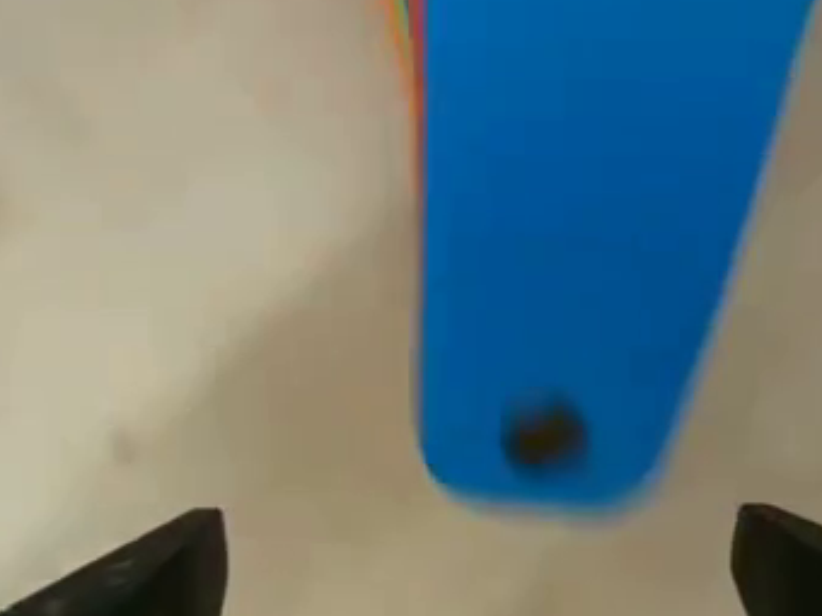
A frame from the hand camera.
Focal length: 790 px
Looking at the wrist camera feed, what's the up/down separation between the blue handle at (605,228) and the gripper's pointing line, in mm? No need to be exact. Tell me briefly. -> Nudge it 45 millimetres up.
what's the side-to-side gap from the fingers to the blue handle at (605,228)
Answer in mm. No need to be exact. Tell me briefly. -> Approximately 9 millimetres right.
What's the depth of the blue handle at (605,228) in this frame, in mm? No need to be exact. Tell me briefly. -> Close to 80 millimetres.
